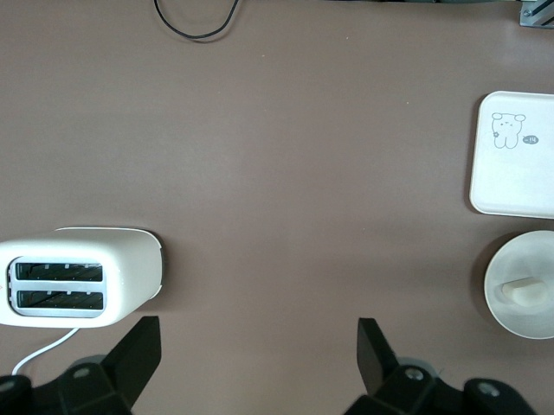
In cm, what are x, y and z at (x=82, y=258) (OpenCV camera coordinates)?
(-28.5, 6.9, 48.2)

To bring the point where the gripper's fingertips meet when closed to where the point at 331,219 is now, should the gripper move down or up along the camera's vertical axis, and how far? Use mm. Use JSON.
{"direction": "up", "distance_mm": 48}

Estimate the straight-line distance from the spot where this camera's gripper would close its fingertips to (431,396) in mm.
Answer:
88

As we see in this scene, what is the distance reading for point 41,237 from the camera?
0.515 meters

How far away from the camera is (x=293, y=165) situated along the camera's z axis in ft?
2.033

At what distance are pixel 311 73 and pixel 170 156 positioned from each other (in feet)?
0.990

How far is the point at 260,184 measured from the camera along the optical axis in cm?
62.3

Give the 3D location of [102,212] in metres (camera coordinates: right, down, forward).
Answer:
(-0.335, 0.002, 0.632)

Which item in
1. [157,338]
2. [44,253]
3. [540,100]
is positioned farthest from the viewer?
[540,100]

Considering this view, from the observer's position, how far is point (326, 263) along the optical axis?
62.7 cm

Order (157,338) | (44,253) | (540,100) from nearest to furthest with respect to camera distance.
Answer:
(157,338)
(44,253)
(540,100)

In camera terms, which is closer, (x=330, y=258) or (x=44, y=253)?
(x=44, y=253)

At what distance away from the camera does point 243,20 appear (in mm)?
609

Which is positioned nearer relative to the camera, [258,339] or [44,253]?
[44,253]

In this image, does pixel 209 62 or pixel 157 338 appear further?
pixel 209 62

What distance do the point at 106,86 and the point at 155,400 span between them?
23.99 inches

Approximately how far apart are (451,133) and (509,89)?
0.427 feet

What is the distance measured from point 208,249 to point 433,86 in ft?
1.677

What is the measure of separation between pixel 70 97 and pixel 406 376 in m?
0.725

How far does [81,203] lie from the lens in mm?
632

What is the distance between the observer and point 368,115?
612 millimetres

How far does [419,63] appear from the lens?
0.606 metres

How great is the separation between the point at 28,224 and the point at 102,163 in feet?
0.611

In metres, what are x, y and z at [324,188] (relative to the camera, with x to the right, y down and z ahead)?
(0.082, -0.043, 0.620)

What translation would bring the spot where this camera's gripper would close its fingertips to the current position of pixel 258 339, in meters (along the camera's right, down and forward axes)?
(-0.030, 0.182, 0.473)

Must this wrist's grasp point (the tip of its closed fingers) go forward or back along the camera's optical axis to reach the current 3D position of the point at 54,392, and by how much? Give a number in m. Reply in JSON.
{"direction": "back", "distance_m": 0.063}

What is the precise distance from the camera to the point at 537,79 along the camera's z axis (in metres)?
0.602
